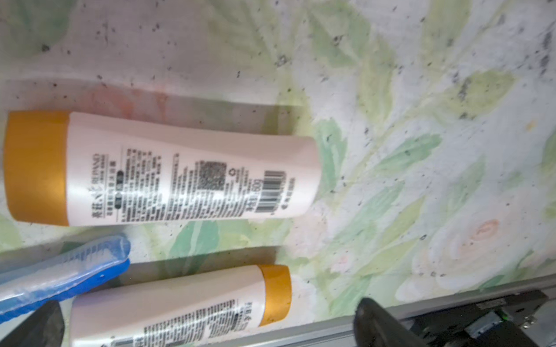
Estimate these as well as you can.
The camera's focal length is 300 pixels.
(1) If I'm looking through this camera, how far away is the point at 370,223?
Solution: 21.8 cm
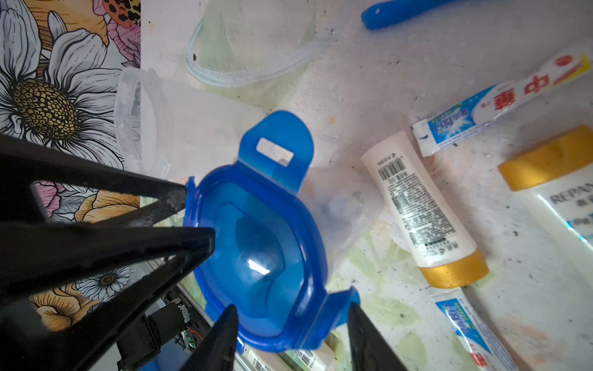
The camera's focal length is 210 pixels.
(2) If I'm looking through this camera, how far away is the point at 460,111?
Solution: 15.2 cm
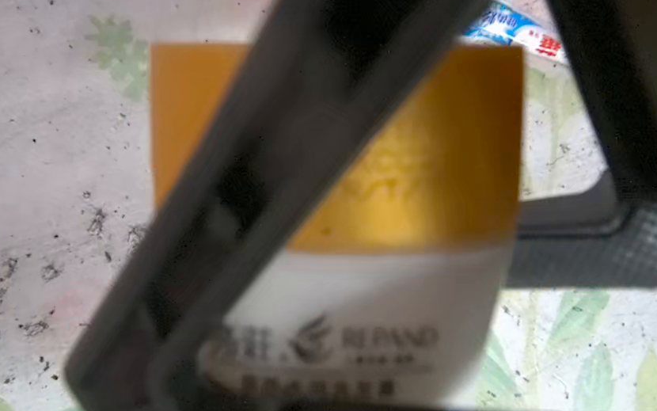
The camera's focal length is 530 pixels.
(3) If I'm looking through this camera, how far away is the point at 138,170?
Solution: 21.4 cm
